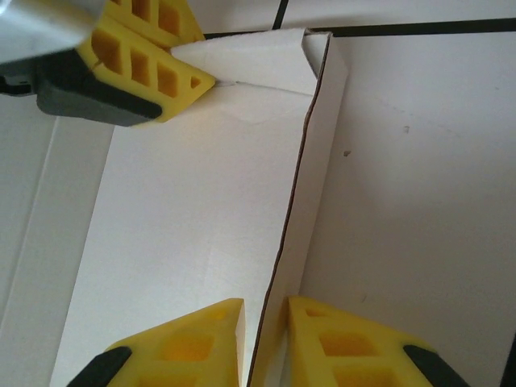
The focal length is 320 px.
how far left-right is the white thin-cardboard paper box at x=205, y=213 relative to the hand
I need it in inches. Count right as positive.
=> -1
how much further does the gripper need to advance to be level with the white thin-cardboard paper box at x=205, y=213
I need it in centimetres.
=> 5
